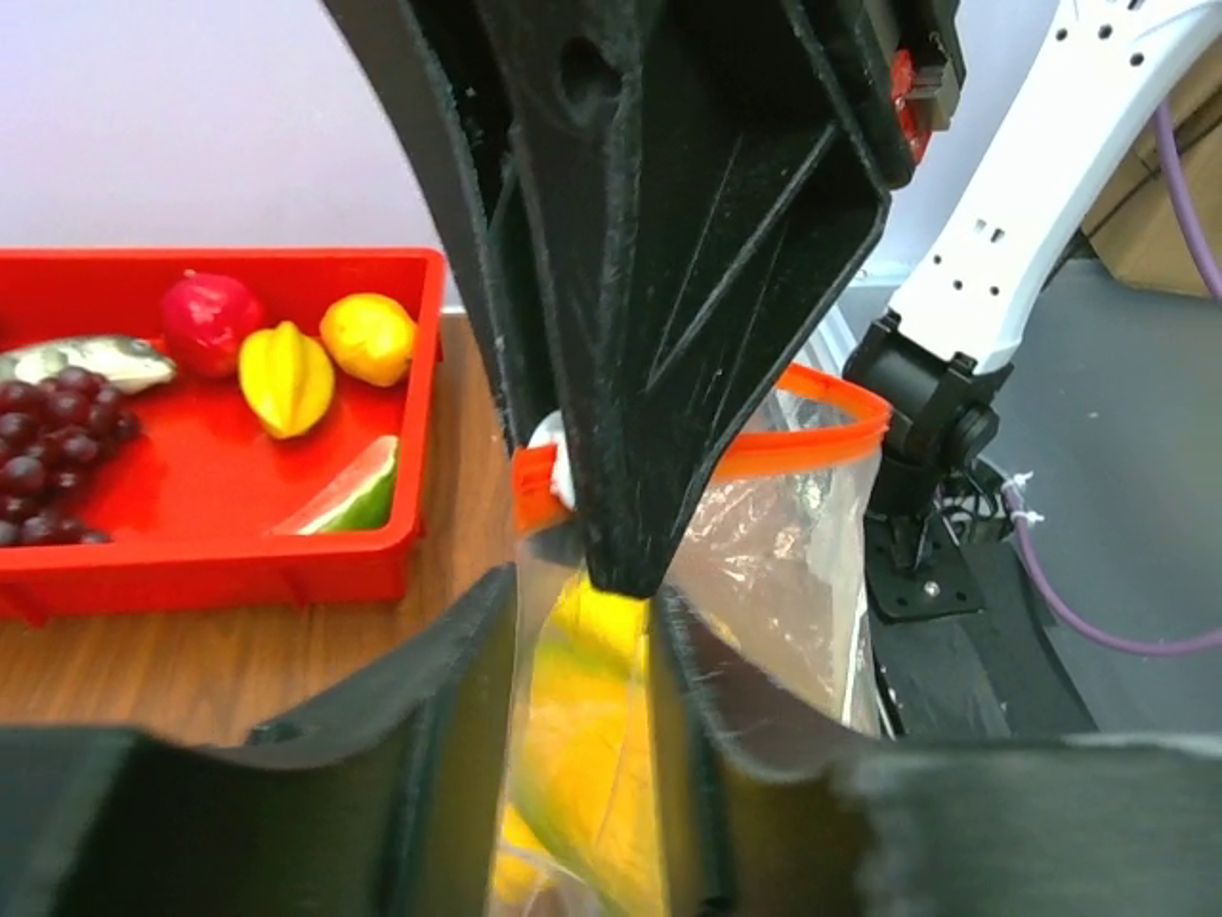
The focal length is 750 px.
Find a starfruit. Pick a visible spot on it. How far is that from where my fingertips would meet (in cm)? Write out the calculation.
Where the fingertips would meet: at (582, 587), depth ≈ 14.8 cm
Starfruit: at (287, 373), depth ≈ 51.0 cm
Forward = object depth - fingertip depth = 51.0 - 14.8 = 36.2 cm
Right of the fingertips ≈ -22.3 cm
Down from the fingertips ≈ -8.7 cm
Straight-line distance = √(forward² + right² + down²) = √(36.2² + (-22.3)² + (-8.7)²) = 43.4 cm
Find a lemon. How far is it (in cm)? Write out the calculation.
Pixel: (367, 333)
Opposite edges: (352, 375), (386, 296)
Size in pixels = √((386 - 352)² + (375 - 296)²) = 86 px
Actual size ≈ 6.5 cm
Distance = focal length · actual size / size in pixels = 750 · 6.5 / 86 = 56.7 cm
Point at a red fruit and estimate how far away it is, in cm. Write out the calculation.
Pixel: (210, 310)
Opposite edges: (182, 361), (234, 279)
Size in pixels = √((234 - 182)² + (361 - 279)²) = 97 px
Actual size ≈ 7.0 cm
Distance = focal length · actual size / size in pixels = 750 · 7.0 / 97 = 54.1 cm
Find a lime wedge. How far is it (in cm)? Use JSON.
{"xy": [354, 505], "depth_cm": 44.4}
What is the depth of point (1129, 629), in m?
0.468
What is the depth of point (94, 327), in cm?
57.2
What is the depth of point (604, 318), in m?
0.099
